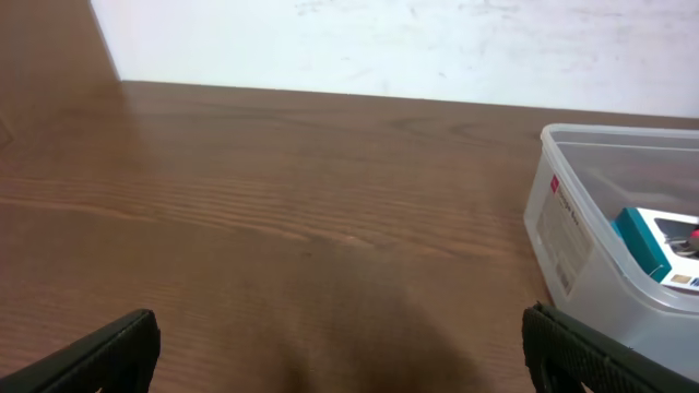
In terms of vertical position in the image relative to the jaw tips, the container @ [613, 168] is further up.
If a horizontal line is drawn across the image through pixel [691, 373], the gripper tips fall above it.
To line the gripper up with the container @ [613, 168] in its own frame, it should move 0.244 m to the right and 0.048 m down.
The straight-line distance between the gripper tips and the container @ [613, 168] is 0.343 m.
